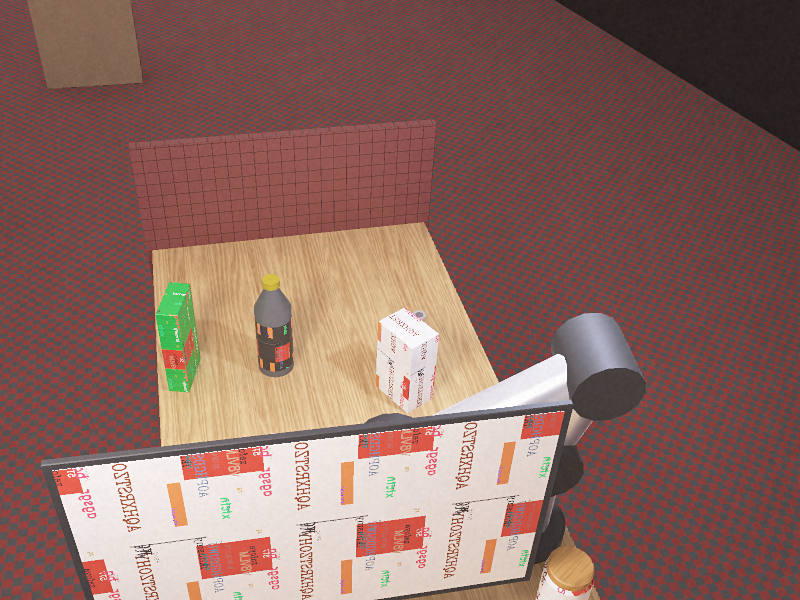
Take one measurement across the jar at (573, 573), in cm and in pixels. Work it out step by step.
Actual span: about 6.8 cm
Edge pixels: (542, 573), (593, 573)
Span in the image = 593 - 542 = 51 px
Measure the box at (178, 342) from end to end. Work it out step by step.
Actual span: about 19.9 cm
Edge pixels: (170, 282), (185, 391)
Span in the image = sqrt((185 - 170)^2 + (391 - 282)^2) = 110 px
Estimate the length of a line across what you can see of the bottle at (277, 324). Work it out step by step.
Actual span: about 6.3 cm
Edge pixels: (255, 326), (291, 324)
Span in the image = sqrt((291 - 255)^2 + (326 - 324)^2) = 36 px
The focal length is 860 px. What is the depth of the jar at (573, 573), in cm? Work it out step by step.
Depth = focal length * actual span / span in the image = 860 * 6.8 / 51 = 114.7 cm
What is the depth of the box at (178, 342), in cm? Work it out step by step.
Depth = focal length * actual span / span in the image = 860 * 19.9 / 110 = 155.6 cm
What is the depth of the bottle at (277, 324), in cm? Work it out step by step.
Depth = focal length * actual span / span in the image = 860 * 6.3 / 36 = 150.5 cm
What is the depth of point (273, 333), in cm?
150.6
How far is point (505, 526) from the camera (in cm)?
106.2
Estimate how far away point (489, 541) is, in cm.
107.6
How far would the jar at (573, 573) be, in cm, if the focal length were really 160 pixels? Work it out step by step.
Depth = focal length * actual span / span in the image = 160 * 6.8 / 51 = 21.3 cm
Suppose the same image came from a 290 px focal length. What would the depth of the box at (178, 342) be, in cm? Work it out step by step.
Depth = focal length * actual span / span in the image = 290 * 19.9 / 110 = 52.5 cm
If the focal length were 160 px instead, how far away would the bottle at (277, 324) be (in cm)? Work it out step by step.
Depth = focal length * actual span / span in the image = 160 * 6.3 / 36 = 28.0 cm
